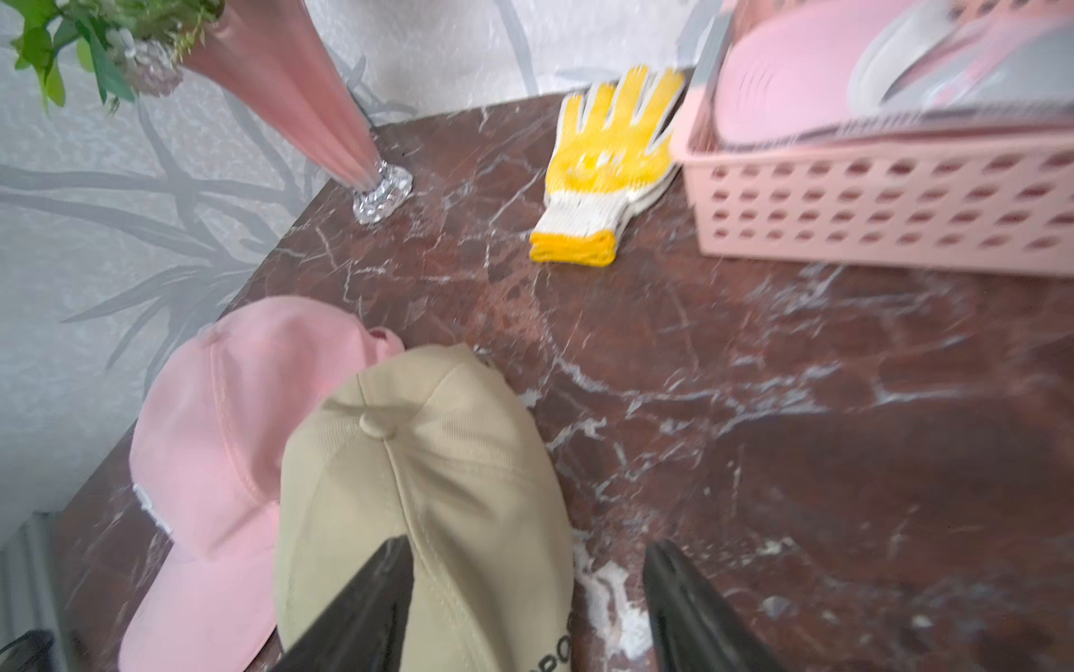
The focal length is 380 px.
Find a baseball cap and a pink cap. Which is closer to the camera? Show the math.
Baseball cap: pixel (415, 456), depth ≈ 16.9 cm
Pink cap: pixel (244, 381), depth ≈ 24.9 cm
Compare the depths: 16.9 < 24.9
Closer: baseball cap
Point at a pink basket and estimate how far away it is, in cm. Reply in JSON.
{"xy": [967, 204], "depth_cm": 17.0}
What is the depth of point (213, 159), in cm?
58.1
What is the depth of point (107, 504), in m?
0.434
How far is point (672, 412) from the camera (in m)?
0.227
